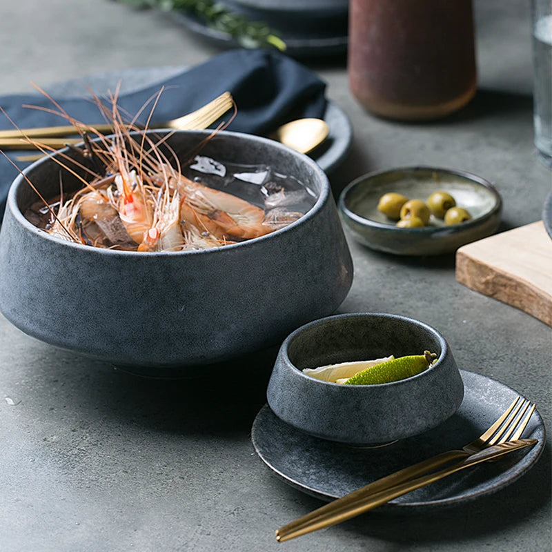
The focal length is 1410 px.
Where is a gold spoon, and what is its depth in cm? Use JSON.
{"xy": [284, 134], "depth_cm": 104.6}
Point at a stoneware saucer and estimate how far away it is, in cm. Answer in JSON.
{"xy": [377, 463], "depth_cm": 69.2}
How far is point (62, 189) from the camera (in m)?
0.816
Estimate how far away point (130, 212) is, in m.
0.789
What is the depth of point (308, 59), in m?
1.368
